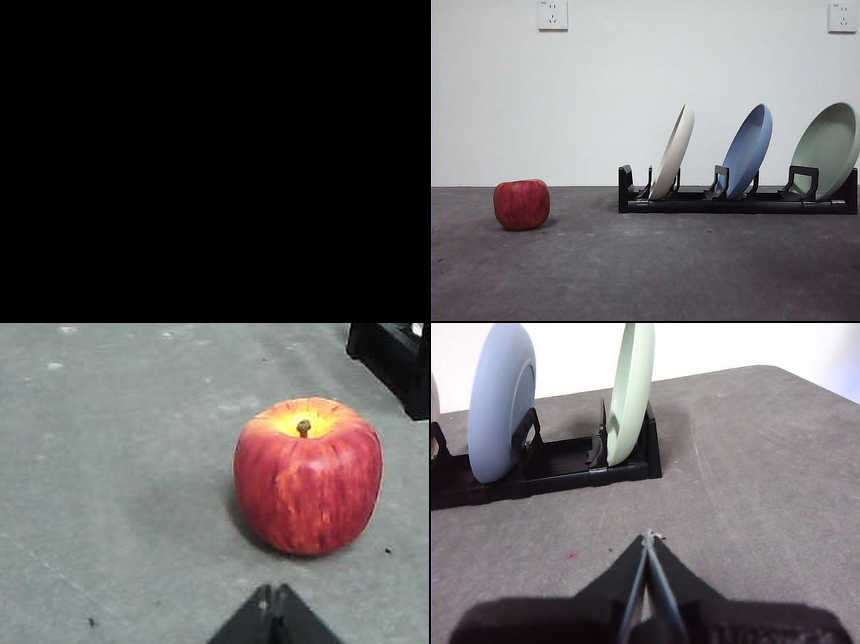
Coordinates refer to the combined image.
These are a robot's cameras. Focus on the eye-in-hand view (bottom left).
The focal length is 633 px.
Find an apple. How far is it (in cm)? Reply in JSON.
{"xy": [309, 474], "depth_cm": 27.7}
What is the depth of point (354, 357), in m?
0.528
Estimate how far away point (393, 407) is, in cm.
45.8
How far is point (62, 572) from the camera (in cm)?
29.5
